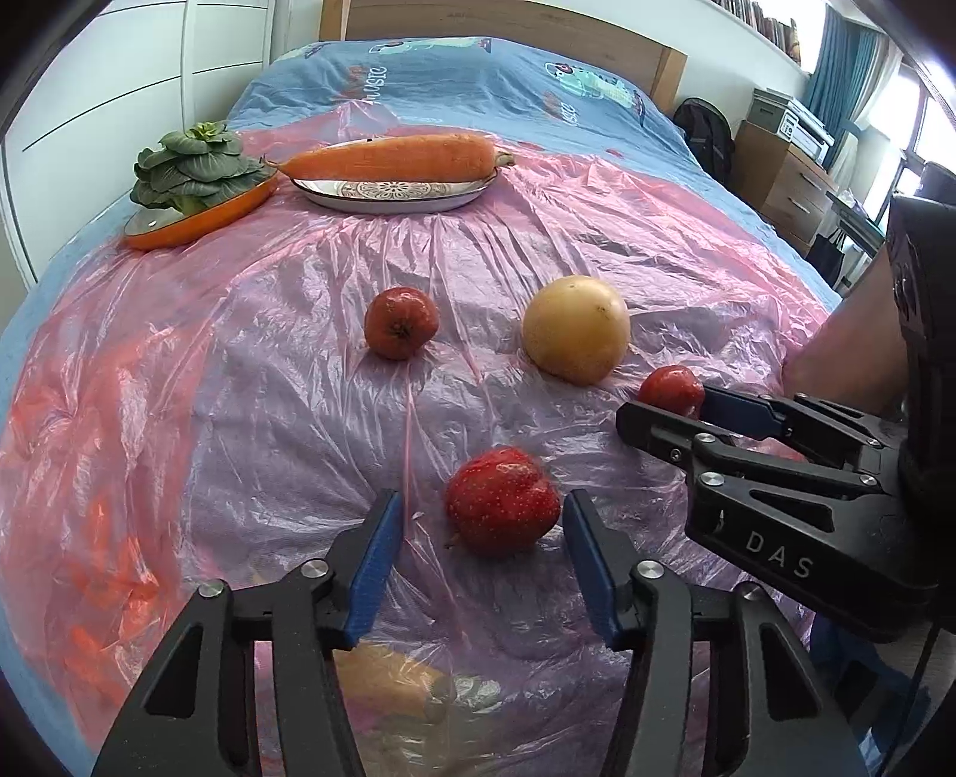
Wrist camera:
[request] How wide does the hand have to open to take the yellow fruit, in m? Format: JSON
[reply] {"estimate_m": 0.049}
[request] Between the carrot at (456, 158) and the yellow fruit, what's closest to the camera? Format: JSON
[reply] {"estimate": "yellow fruit"}
[request] depth of the orange plate at (187, 230)
I need it in m. Format: JSON
[reply] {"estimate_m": 0.196}
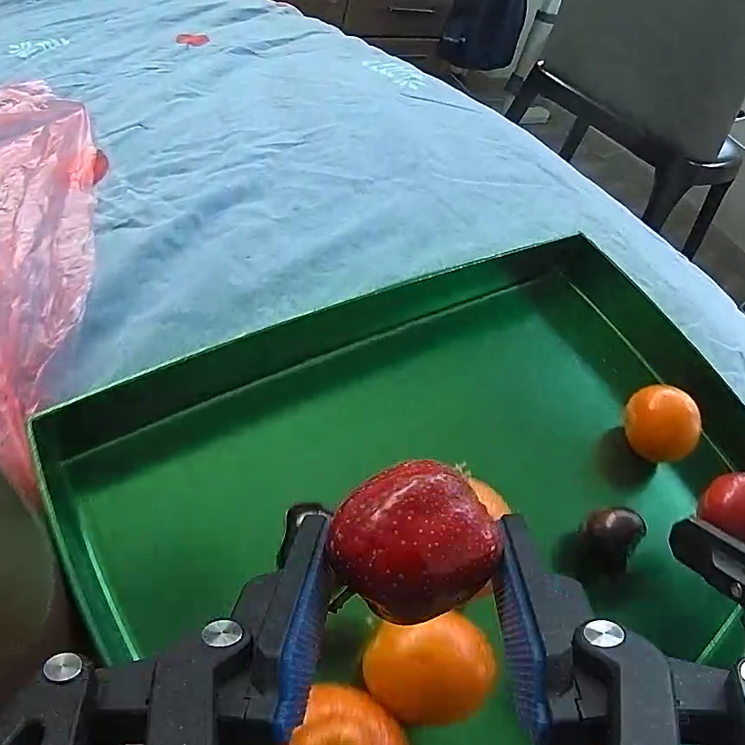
[request] How wide does the hand have to open to take the dark red apple at (412, 543), in m? Format: JSON
[reply] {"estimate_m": 0.032}
[request] depth of the dark red apple at (412, 543)
I need it in m. Format: JSON
[reply] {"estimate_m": 0.099}
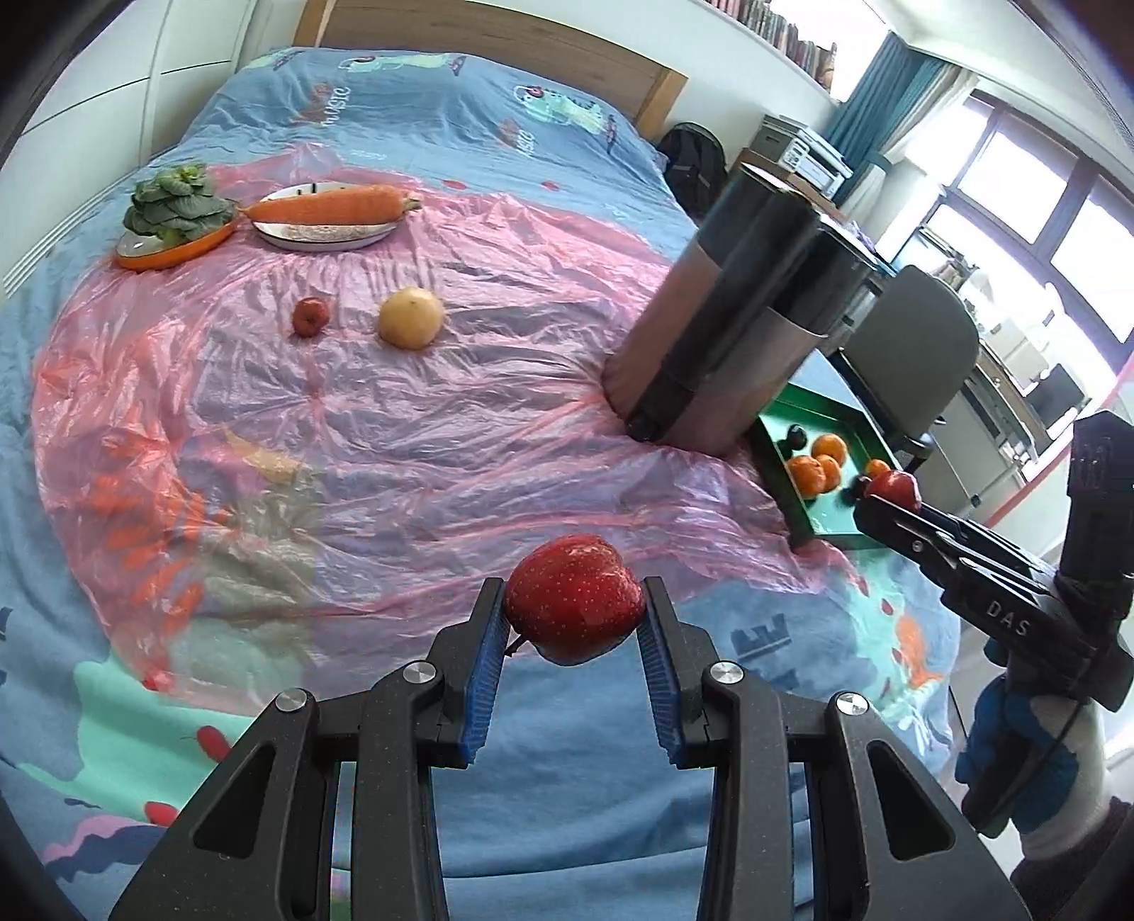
[request] depth of the dark red apple at (573, 599)
I need it in m. Format: JSON
[reply] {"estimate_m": 0.099}
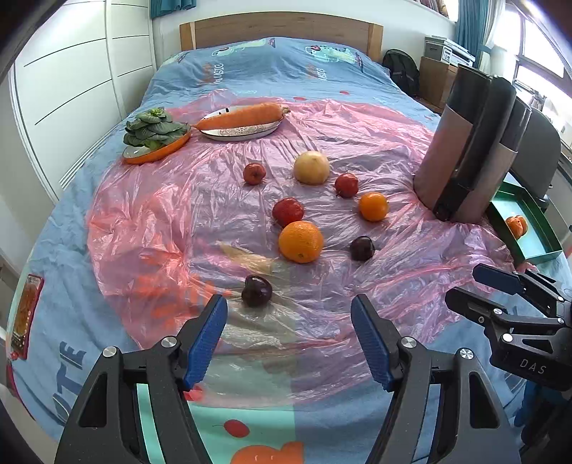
[request] depth of the pink plastic sheet
I need it in m. Format: JSON
[reply] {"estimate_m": 0.237}
